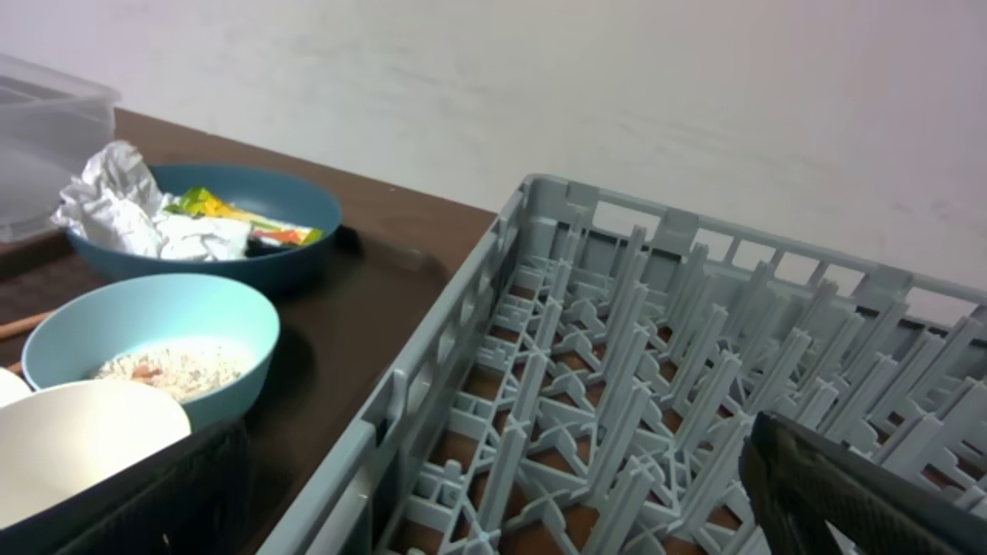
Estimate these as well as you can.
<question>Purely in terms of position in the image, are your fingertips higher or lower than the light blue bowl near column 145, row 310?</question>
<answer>lower</answer>
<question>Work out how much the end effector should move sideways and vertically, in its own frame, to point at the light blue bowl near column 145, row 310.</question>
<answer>left: 0.21 m, then down: 0.08 m</answer>
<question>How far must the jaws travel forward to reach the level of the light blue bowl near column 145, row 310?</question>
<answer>0.20 m</answer>
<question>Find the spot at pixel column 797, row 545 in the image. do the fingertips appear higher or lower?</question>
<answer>higher</answer>
